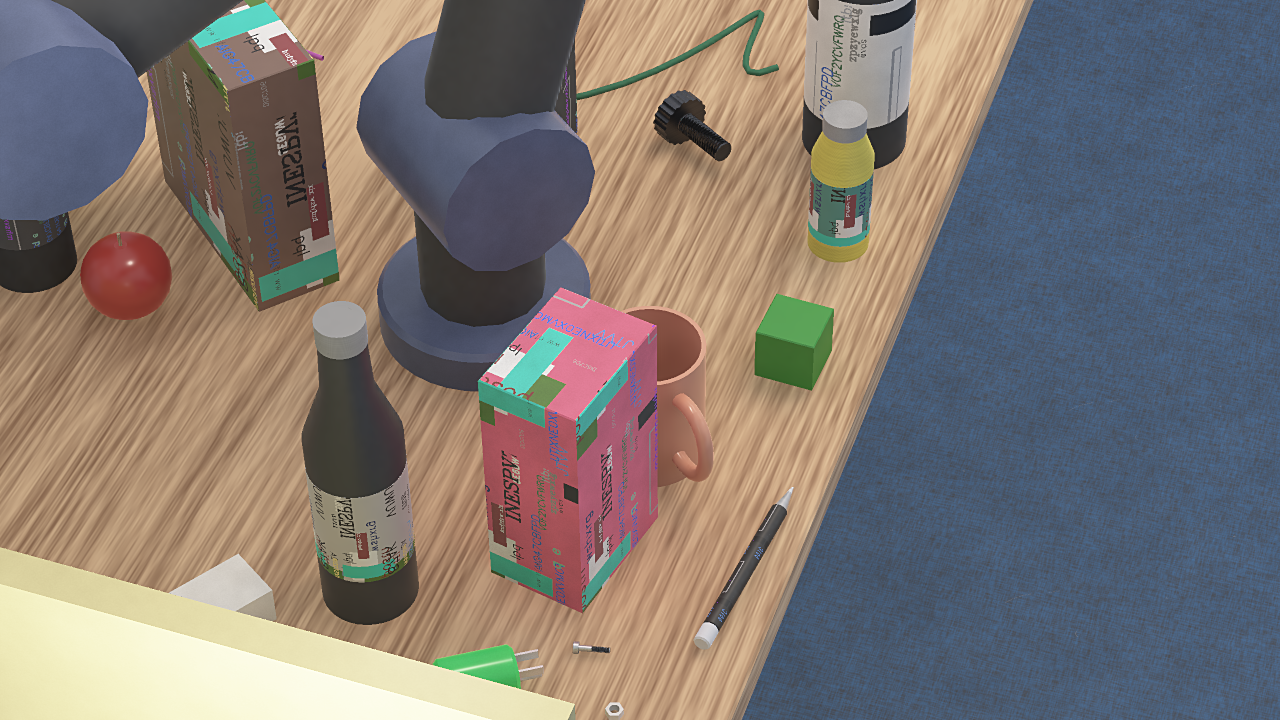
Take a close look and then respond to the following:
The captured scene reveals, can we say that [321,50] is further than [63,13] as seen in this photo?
Yes

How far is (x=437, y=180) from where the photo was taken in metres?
1.717

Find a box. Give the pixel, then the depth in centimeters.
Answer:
(249,151), 179.8 centimeters

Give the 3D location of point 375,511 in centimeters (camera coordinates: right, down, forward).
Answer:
(-15.6, 8.9, 162.6)

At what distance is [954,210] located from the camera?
3.218 meters

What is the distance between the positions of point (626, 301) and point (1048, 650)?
100.1cm

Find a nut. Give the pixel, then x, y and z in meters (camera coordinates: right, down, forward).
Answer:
(614,707), at (-0.015, 0.207, 1.644)

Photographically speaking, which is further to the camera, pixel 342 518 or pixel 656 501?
pixel 656 501

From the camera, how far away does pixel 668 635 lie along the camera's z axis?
1687 mm

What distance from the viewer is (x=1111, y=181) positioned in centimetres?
325.2

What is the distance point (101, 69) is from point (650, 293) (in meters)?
0.562

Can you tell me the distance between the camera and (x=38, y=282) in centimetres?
190.5

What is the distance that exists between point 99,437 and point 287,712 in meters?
0.593

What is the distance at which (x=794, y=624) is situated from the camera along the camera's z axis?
277.4cm

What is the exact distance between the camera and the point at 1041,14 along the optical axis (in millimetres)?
3481

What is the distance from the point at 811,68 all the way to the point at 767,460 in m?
0.320

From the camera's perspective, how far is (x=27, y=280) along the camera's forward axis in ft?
6.239

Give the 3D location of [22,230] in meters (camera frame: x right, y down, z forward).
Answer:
(-0.418, -0.088, 1.870)

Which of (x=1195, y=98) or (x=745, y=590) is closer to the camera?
(x=745, y=590)
